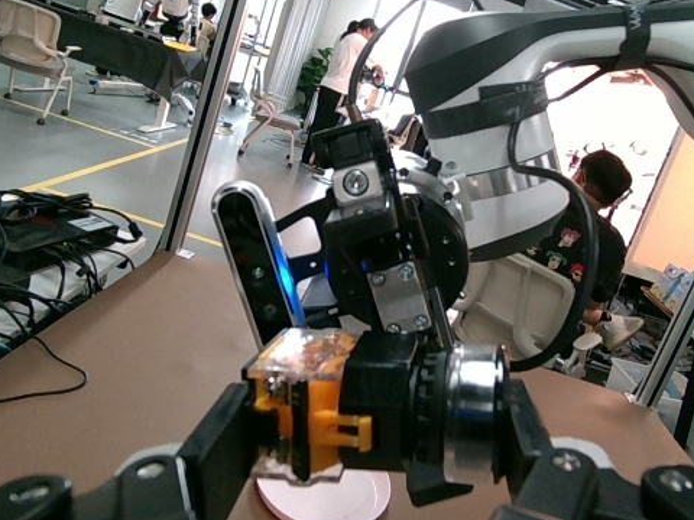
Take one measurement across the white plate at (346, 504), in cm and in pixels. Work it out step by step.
Physical span ≈ 16.0 cm
Edge pixels: (265, 501), (388, 501)
Apparent span = 388 − 265 = 123 px
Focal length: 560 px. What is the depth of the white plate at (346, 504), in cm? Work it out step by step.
Distance = focal length × physical span / apparent span = 560 × 16.0 / 123 = 72.8 cm
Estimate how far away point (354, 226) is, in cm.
23.8
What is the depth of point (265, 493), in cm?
68.0
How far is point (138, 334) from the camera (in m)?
0.919
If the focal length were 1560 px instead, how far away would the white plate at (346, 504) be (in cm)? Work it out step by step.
Distance = focal length × physical span / apparent span = 1560 × 16.0 / 123 = 202.9 cm
